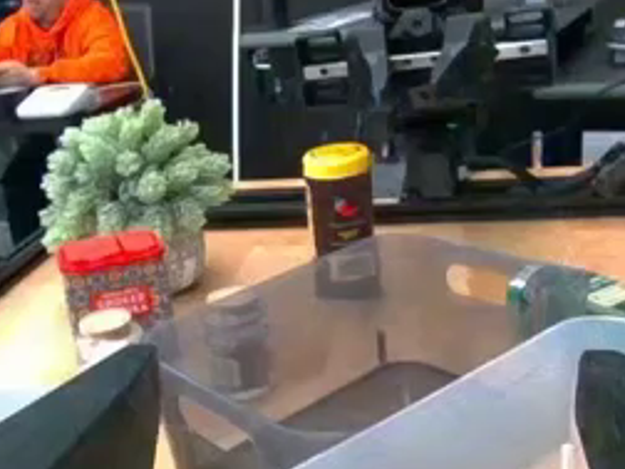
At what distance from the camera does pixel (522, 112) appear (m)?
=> approx. 1.033 metres
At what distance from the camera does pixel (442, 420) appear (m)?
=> approx. 0.313 metres
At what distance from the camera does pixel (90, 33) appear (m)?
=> approx. 2.698 metres
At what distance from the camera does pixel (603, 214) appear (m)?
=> approx. 0.737 metres
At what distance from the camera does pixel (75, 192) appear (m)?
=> approx. 0.592 metres
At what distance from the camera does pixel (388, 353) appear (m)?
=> approx. 0.496 metres
